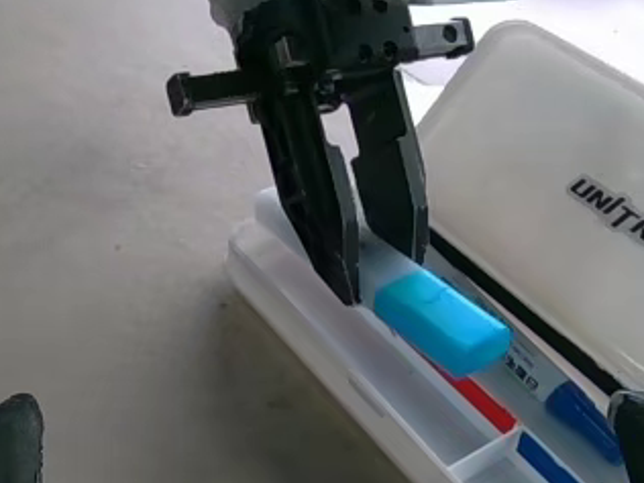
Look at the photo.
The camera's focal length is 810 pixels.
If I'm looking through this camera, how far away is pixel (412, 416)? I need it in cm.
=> 27.1
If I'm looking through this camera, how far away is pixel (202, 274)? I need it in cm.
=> 32.3
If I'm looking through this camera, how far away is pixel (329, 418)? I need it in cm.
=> 27.5
